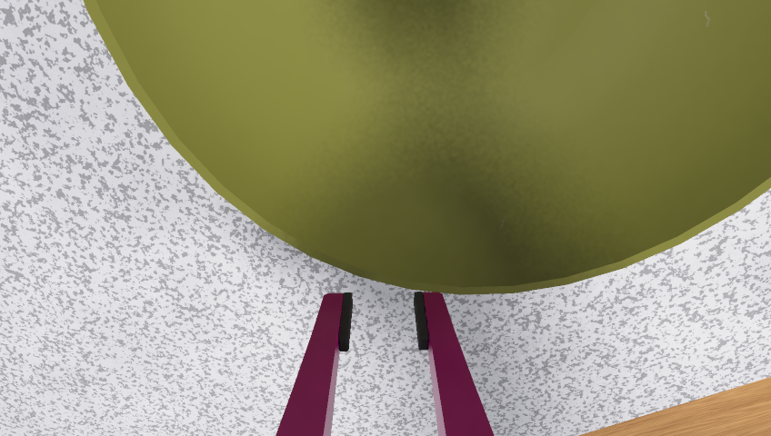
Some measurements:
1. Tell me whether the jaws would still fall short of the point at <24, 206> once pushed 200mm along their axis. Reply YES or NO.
NO
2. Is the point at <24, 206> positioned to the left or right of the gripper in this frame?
left
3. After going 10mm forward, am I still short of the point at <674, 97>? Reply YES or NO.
YES
